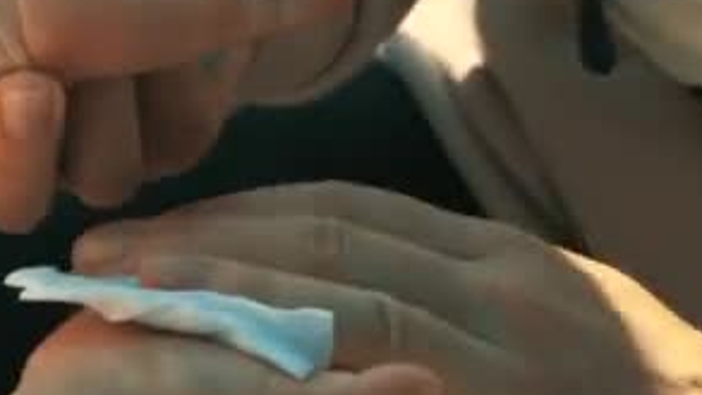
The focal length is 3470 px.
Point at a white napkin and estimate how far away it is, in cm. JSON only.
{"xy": [195, 317], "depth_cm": 85.9}
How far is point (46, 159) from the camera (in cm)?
91.8
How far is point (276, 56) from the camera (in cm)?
99.7
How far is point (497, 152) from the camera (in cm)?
102.2
